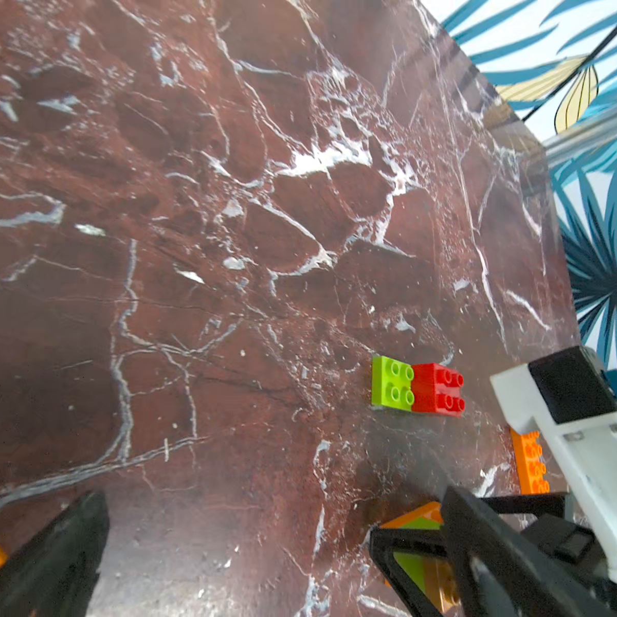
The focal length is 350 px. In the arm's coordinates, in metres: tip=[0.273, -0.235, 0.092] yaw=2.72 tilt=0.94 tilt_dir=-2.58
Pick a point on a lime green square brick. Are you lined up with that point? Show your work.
Lime green square brick: pixel (393, 374)
Spot straight below the gripper: (166, 466)
Gap right in the picture ≈ 0.149 m
Gap up in the picture ≈ 0.045 m
Picture right, in the arm's axes = (cos(yaw), sin(yaw)) = (cos(2.72), sin(2.72)) = (-0.912, 0.409)
Picture up, in the arm's axes = (-sin(yaw), cos(yaw)) = (-0.409, -0.912)
Move = gap right × picture right + gap up × picture up = 0.149 × (-0.912, 0.409) + 0.045 × (-0.409, -0.912) = (-0.154, 0.020) m
Target = tip + move = (0.273, -0.235) + (-0.154, 0.020) = (0.119, -0.215) m
Length of the move = √((-0.154)² + 0.020²) = 0.155 m
Lined up (within 0.02 m)? 0.155 ≥ 0.02, so no
